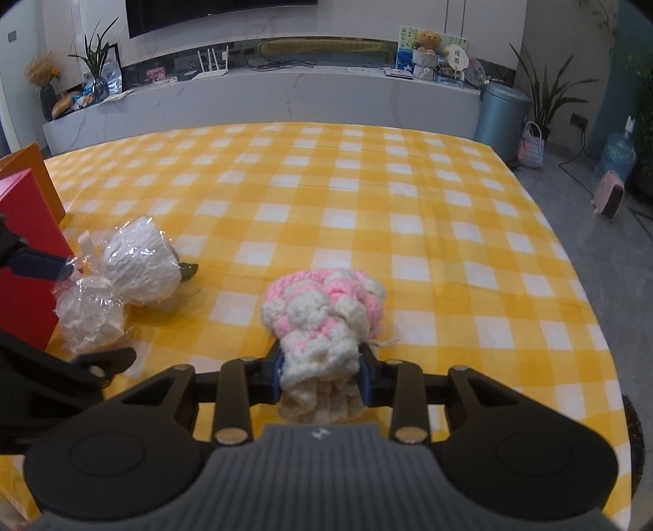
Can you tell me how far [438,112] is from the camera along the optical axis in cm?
139.3

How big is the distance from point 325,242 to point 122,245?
0.167m

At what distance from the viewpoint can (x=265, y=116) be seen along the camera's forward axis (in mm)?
1536

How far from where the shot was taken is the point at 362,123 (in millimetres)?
1512

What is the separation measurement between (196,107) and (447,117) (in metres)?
1.432

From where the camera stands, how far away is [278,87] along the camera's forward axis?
1.410 meters

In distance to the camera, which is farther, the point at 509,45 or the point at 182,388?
the point at 509,45

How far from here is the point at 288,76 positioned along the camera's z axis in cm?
135.8

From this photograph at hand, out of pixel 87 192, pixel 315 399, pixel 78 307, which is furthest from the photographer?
pixel 87 192

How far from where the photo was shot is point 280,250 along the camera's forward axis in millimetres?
255

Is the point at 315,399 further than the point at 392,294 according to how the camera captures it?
No

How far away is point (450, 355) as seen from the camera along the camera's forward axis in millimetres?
182

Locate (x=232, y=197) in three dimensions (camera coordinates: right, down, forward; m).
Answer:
(-0.097, -0.082, 0.308)

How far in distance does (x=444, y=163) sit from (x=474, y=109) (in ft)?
4.561

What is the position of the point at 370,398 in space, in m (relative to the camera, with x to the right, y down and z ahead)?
(0.016, 0.041, 0.095)

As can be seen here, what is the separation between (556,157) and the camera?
1575 millimetres

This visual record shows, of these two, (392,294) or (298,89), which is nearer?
(392,294)

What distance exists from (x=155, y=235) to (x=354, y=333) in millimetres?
162

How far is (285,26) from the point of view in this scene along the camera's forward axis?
1326 mm

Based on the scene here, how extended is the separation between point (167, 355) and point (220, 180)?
0.726 feet

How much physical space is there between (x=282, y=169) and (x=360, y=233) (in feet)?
0.453

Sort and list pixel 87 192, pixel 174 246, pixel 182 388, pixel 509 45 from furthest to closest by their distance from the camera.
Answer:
pixel 509 45 > pixel 87 192 > pixel 174 246 > pixel 182 388

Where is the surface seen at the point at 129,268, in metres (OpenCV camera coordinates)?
(-0.136, -0.004, 0.183)
